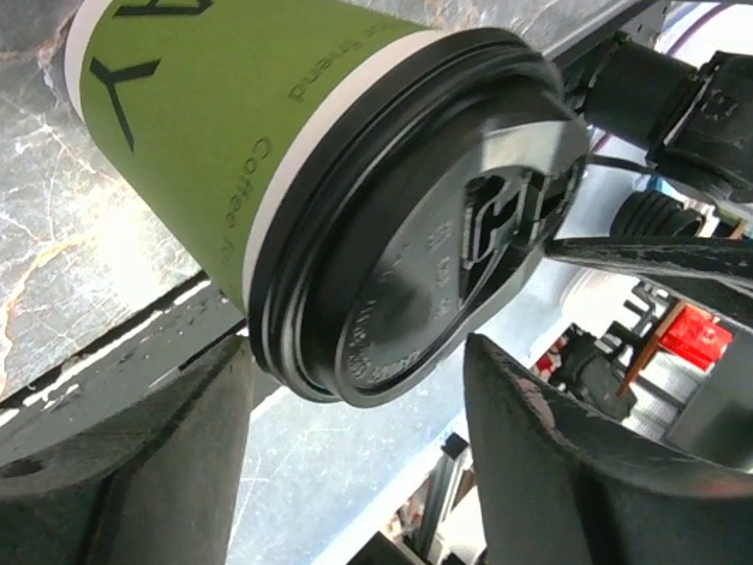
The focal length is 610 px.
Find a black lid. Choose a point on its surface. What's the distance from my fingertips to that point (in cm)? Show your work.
Where the fingertips would meet: pixel (355, 344), depth ≈ 14.9 cm
Black lid: pixel (417, 222), depth ≈ 10.3 cm
Forward = object depth - fingertip depth = 10.3 - 14.9 = -4.6 cm
Right of the fingertips ≈ 1.1 cm
Down from the fingertips ≈ -2.6 cm
Total distance = sqrt(forward^2 + right^2 + down^2) = sqrt((-4.6)^2 + 1.1^2 + (-2.6)^2) = 5.4 cm
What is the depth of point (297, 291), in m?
0.11
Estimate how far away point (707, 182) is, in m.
0.38
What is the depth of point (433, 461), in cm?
75.2
